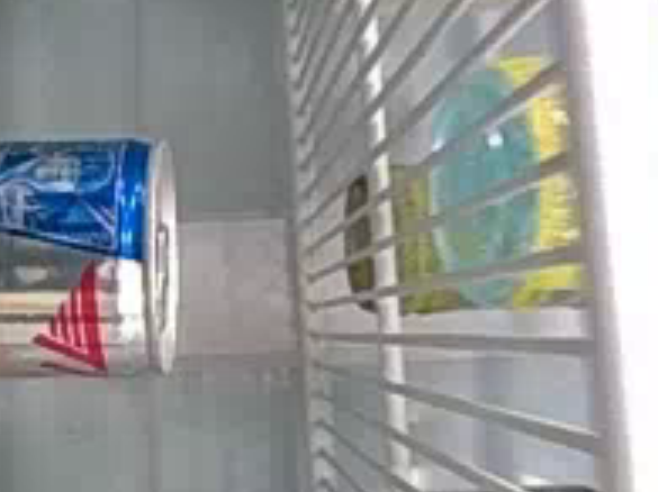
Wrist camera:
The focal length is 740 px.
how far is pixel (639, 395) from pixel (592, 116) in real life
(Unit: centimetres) Roughly 4.4 centimetres.
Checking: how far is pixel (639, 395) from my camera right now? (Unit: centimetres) That's 12.2 centimetres.
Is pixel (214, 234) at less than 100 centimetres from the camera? Yes.
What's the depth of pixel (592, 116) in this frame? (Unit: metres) Estimated at 0.127 metres.
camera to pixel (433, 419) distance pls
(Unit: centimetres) Depth: 47.6 centimetres.
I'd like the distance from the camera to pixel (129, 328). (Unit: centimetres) Pixel (129, 328) sits about 14.7 centimetres away.
